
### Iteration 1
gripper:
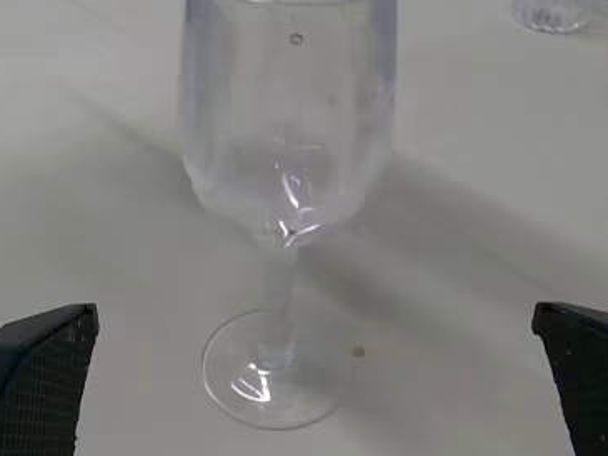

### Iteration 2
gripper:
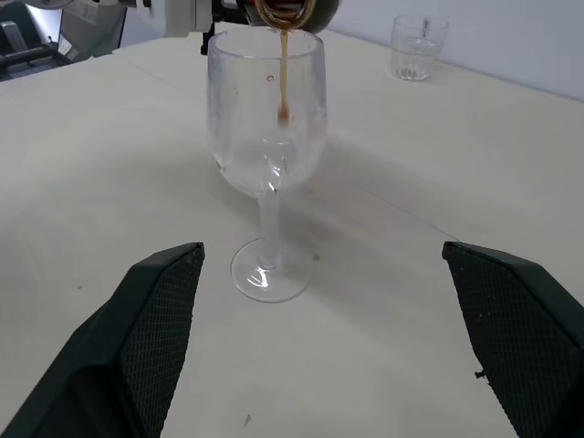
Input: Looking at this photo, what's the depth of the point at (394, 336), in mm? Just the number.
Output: 256
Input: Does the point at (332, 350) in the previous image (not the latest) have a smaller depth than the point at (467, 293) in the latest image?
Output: no
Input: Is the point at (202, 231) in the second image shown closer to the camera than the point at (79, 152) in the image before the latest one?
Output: yes
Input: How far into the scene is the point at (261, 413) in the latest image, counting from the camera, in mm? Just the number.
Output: 215
